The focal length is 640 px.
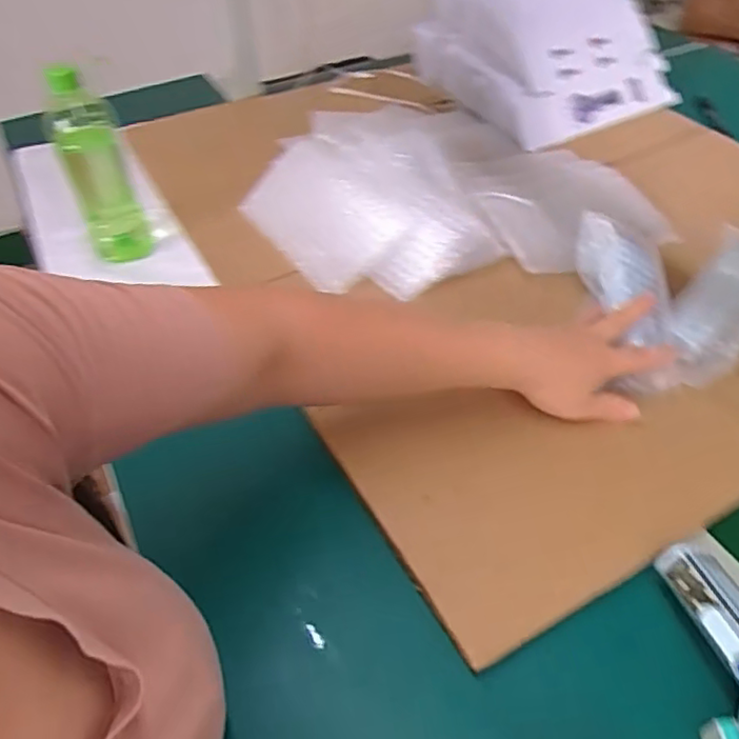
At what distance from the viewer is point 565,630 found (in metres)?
0.443

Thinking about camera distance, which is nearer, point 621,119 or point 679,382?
point 679,382

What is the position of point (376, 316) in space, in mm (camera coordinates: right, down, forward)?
(5, -37, 448)

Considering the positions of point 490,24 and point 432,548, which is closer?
point 432,548

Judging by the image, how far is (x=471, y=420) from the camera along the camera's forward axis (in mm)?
550

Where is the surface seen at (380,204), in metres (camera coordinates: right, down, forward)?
(0.012, -0.179, 0.694)

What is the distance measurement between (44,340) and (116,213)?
476 millimetres

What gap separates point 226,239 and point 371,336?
40.4 cm

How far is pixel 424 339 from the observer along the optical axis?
459mm

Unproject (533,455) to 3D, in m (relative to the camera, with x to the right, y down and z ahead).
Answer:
(0.136, 0.071, 0.532)

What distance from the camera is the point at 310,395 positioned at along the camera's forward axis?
18.44 inches

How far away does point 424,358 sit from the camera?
467 mm

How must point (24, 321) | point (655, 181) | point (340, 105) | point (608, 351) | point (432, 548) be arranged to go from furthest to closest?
point (340, 105)
point (655, 181)
point (608, 351)
point (432, 548)
point (24, 321)

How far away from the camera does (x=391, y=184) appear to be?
2.343 ft

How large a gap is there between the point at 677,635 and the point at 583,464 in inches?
5.62

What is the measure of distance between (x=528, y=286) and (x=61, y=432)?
0.506 m

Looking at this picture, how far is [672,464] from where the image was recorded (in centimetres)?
53.0

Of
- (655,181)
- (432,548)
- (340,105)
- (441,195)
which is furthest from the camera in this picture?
(340,105)

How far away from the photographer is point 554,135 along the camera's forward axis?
901 mm

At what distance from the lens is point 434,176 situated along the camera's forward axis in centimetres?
73.5

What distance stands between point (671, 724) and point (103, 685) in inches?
13.40

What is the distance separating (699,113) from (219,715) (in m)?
1.036

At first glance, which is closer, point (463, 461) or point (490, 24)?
point (463, 461)
